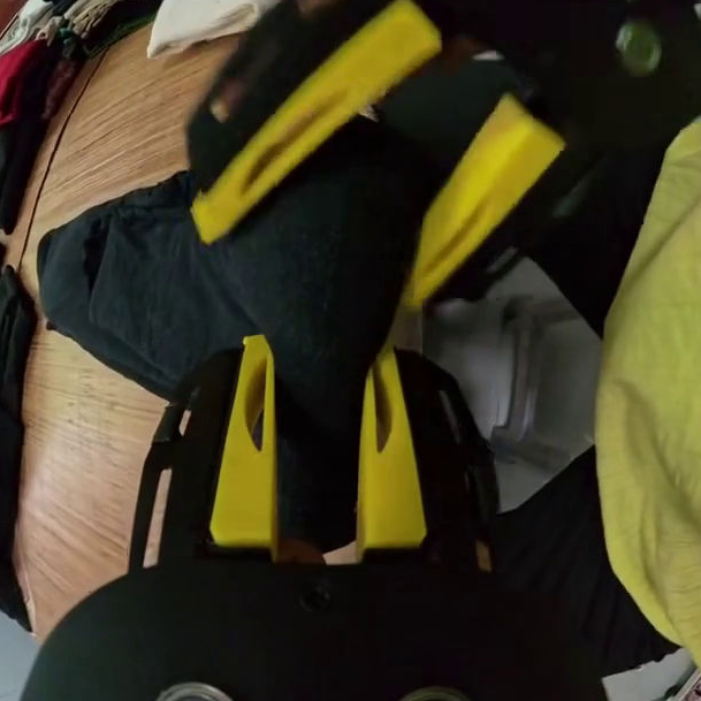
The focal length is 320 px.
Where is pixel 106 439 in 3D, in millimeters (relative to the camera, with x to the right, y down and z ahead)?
(-373, 140, 398)

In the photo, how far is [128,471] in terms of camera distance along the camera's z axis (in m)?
0.383

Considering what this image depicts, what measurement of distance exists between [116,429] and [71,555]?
0.370 meters

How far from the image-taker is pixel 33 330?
476 millimetres

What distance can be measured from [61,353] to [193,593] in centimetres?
64.3

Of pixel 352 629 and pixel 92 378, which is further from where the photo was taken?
pixel 92 378

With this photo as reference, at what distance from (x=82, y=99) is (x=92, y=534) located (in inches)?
43.73

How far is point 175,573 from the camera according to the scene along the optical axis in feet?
0.149

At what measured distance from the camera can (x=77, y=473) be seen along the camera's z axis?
41.6cm

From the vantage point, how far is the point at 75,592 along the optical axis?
0.415m

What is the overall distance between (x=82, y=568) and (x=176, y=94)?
0.938m

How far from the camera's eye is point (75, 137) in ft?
1.688

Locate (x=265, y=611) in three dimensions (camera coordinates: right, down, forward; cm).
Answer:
(-1.3, 4.5, 4.3)

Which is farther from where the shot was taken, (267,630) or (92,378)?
(92,378)

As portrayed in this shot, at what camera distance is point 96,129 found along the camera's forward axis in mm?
489

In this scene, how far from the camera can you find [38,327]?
1.558 feet

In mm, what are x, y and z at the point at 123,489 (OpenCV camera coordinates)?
(-336, 213, 384)

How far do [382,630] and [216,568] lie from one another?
1.24 inches

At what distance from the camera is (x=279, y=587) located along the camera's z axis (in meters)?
0.047

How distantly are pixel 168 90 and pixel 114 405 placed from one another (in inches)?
23.19
